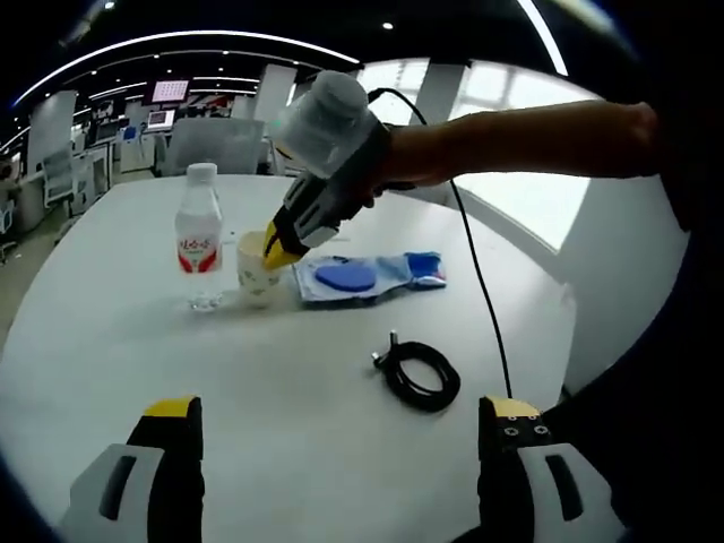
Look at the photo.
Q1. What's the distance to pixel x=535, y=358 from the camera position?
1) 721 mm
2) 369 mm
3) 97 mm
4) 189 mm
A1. 2)

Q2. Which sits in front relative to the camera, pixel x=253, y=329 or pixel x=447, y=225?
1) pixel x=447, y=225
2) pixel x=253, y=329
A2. 2)

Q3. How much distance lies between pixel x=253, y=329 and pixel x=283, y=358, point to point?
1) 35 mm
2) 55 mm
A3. 2)

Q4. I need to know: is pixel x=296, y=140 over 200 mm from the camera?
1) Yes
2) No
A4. 2)

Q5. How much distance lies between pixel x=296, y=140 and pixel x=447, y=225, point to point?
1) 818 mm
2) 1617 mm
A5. 1)

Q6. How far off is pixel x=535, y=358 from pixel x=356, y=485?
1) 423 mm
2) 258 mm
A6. 1)

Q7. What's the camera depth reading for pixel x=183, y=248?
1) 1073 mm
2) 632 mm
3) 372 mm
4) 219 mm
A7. 4)

